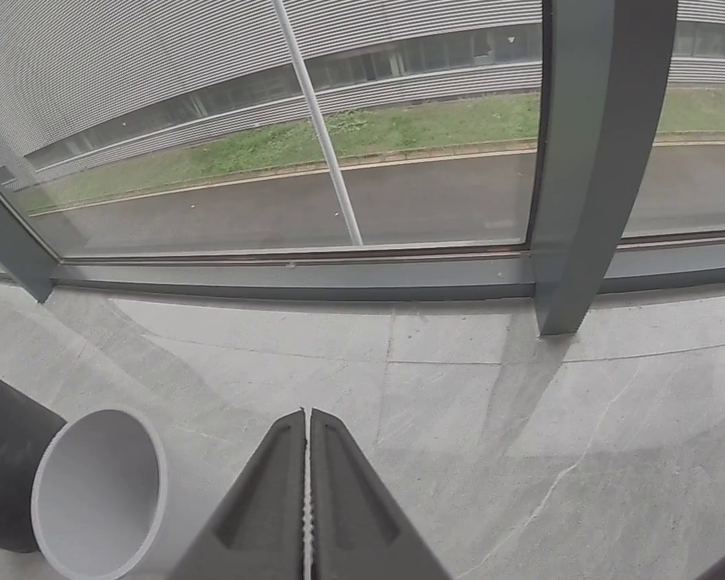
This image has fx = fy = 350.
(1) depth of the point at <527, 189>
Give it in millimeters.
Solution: 548 millimeters
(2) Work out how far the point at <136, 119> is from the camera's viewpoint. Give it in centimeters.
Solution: 50 centimeters
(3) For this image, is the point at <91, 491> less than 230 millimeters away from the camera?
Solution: no
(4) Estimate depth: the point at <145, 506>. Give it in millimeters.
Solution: 478 millimeters
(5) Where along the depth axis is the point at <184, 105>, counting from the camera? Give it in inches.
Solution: 19 inches
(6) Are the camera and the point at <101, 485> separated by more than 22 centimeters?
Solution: yes
